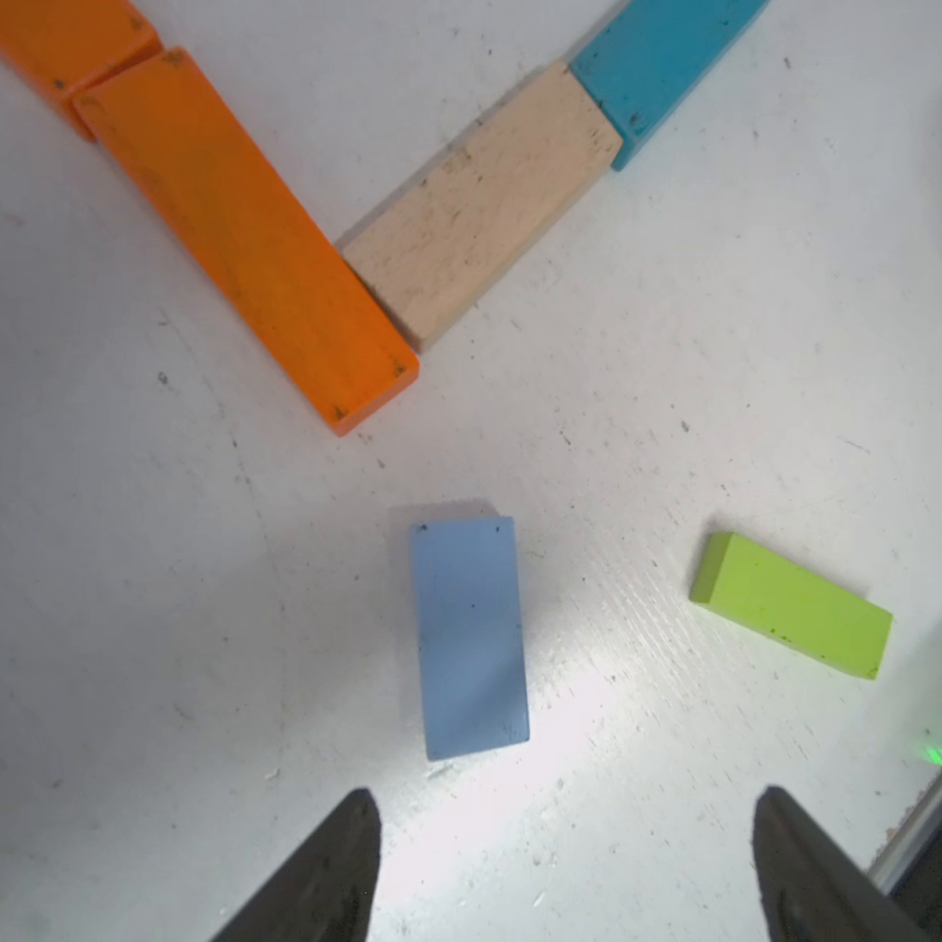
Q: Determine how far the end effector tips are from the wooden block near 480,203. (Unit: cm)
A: It measures 14.2 cm.
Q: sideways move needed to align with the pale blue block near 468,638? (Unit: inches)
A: 0.8 in to the left, more or less.
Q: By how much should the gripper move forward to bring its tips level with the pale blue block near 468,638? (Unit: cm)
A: 5.3 cm or so.
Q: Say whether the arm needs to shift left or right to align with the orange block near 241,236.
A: That's left.
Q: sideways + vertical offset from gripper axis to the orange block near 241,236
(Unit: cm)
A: It's 7.1 cm to the left and 8.4 cm up in the gripper's frame.
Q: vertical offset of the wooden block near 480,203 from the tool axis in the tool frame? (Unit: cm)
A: The up/down offset of the wooden block near 480,203 from the tool axis, in the end effector's frame, is 9.1 cm up.
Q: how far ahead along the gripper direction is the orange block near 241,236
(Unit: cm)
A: Around 7.7 cm forward.
